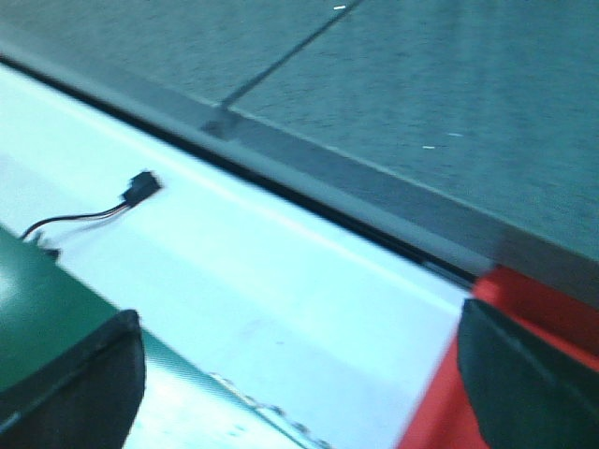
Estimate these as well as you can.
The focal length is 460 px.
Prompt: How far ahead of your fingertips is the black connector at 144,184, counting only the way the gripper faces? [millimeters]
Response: 316 mm

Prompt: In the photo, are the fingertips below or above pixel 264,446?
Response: above

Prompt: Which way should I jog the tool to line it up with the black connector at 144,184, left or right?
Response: left

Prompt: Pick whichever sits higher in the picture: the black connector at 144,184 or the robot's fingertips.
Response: the black connector at 144,184

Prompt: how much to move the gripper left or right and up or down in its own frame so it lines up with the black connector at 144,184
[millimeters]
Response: left: 148 mm and down: 55 mm

